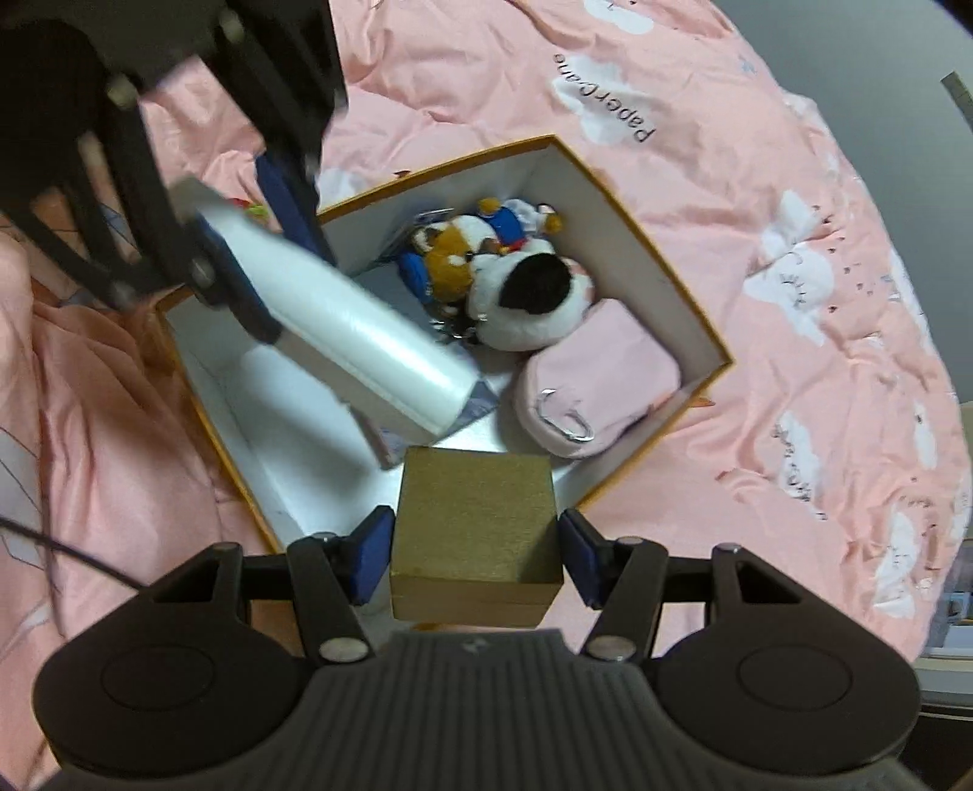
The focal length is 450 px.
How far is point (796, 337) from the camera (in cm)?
55.3
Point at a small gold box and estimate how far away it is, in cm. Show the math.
Position in the image: (474, 547)
Endpoints: (395, 532), (557, 544)
Size in the image = sqrt((557 - 395)^2 + (544 - 532)^2) = 162 px
True size ≈ 4.6 cm
Depth = focal length * true size / size in the image = 450 * 4.6 / 162 = 12.8 cm
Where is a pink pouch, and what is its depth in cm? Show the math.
Position in the image: (589, 386)
Endpoints: (558, 343), (627, 427)
Size in the image = sqrt((627 - 558)^2 + (427 - 343)^2) = 109 px
True size ≈ 7.9 cm
Depth = focal length * true size / size in the image = 450 * 7.9 / 109 = 32.6 cm
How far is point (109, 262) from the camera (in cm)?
8.0
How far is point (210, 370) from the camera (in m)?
0.269
